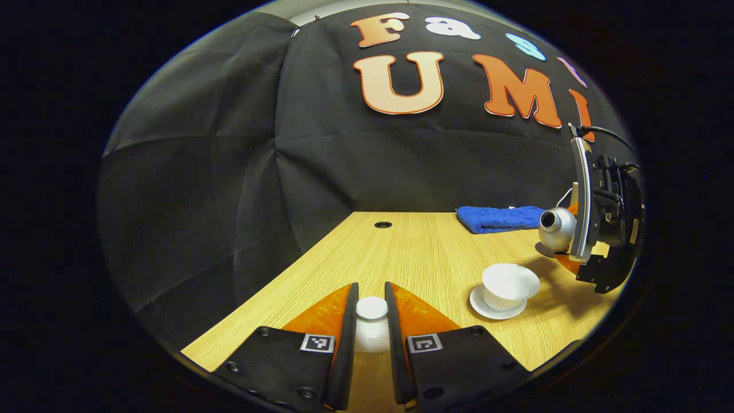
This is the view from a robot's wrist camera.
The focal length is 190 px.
From the lens, the pale wooden table at <418, 252> is about 38.7cm away.
Pixel <293, 315> lies at roughly 19.8cm from the camera.
Of the folded blue cloth at <499, 218> and pixel <481, 184>, the one farther from the camera is pixel <481, 184>.
Measured in 3D, the distance from the small white ceramic lid at <371, 324> to pixel <453, 267> is 27.5cm.
